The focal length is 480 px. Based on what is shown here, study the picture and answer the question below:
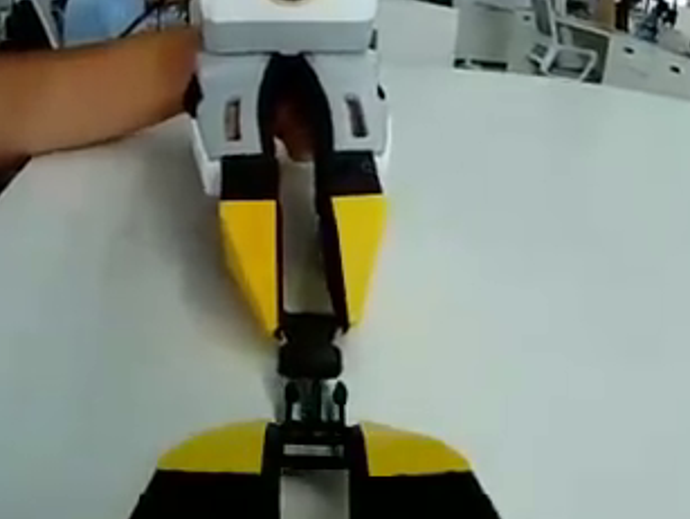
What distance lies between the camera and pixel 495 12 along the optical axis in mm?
3860

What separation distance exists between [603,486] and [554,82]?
0.674 metres

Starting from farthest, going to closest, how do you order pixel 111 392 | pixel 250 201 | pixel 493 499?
pixel 250 201 → pixel 111 392 → pixel 493 499

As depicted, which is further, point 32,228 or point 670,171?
point 670,171

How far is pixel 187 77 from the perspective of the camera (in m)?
0.299

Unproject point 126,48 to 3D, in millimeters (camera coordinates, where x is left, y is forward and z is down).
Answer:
(154, 288, -148)

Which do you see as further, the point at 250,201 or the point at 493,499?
the point at 250,201

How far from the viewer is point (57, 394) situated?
0.139m

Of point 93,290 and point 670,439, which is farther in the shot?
point 93,290

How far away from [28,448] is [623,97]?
2.665ft

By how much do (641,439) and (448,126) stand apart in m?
0.320

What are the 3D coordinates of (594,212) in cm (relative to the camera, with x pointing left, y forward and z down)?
(-16.5, 28.2, -2.8)

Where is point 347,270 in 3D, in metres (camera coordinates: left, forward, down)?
(-0.001, 0.171, 0.004)

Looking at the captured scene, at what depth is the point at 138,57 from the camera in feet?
0.944

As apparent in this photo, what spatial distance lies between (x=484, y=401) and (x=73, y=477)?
135 mm

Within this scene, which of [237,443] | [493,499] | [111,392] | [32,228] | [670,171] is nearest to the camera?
[237,443]

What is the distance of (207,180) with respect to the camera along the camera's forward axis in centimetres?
18.1

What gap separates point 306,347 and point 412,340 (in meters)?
0.046

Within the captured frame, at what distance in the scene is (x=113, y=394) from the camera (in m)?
0.144

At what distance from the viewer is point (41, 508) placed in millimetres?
103

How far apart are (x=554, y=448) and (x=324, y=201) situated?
125mm

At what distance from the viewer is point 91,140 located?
0.310 metres

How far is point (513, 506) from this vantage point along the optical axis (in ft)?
0.393
